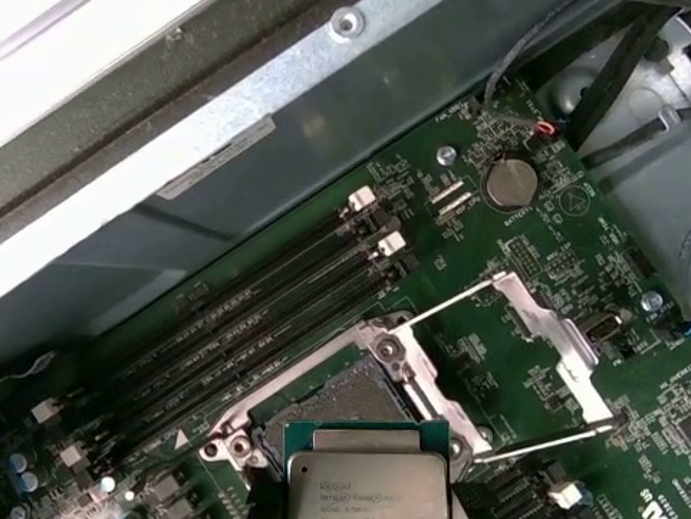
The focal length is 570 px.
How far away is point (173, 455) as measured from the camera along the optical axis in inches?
9.02

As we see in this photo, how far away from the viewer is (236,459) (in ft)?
0.736

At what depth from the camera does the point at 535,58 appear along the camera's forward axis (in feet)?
0.813

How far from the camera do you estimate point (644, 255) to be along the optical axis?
229 millimetres

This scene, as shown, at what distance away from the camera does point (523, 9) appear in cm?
17.2

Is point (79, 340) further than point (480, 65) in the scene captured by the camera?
Yes

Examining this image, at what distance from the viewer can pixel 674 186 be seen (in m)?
0.246

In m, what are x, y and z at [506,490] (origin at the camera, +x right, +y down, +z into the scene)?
(0.063, 0.091, 0.224)

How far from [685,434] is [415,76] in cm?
18.0

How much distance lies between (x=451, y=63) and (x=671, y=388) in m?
0.158

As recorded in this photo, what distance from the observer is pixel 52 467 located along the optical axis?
0.229m

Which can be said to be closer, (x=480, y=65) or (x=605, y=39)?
(x=480, y=65)

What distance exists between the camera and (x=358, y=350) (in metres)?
0.228

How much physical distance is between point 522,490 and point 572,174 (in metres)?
0.127

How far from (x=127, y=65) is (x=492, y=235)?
0.176 metres

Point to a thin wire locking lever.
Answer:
[545,443]

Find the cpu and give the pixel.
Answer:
(368, 512)

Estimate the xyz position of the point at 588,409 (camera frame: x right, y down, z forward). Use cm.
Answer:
(7.9, 4.9, 18.6)
